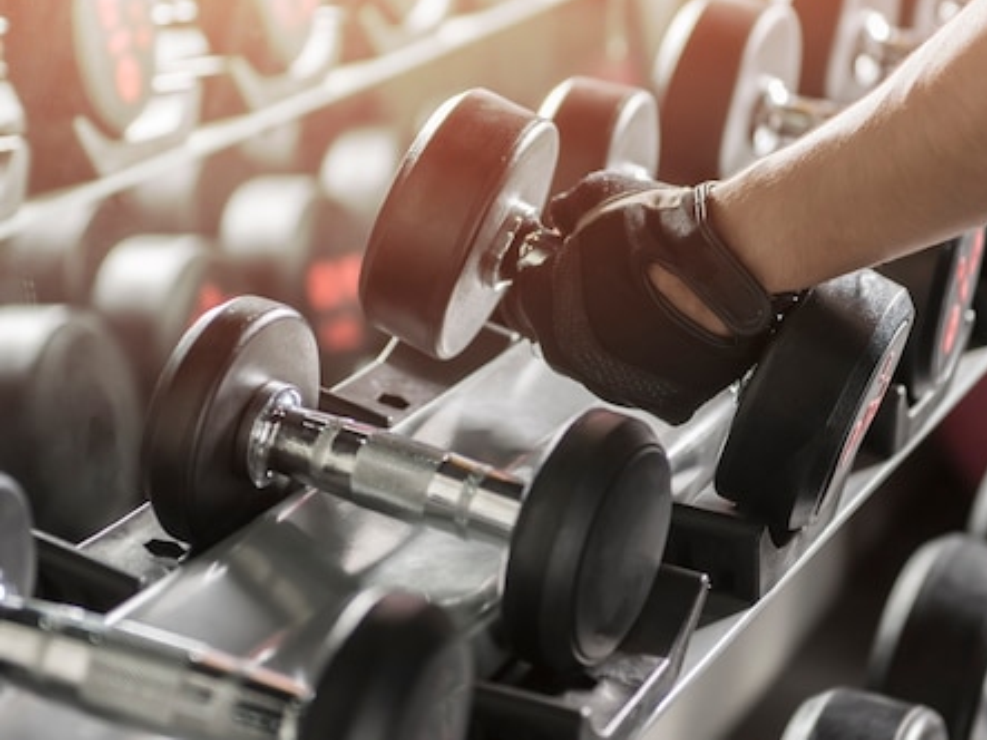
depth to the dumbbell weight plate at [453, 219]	4.4 feet
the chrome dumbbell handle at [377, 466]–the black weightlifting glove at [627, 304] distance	0.5 feet
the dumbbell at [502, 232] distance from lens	4.6 feet
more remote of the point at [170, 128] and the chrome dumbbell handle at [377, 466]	the point at [170, 128]
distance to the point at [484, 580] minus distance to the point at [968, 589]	-1.6 feet
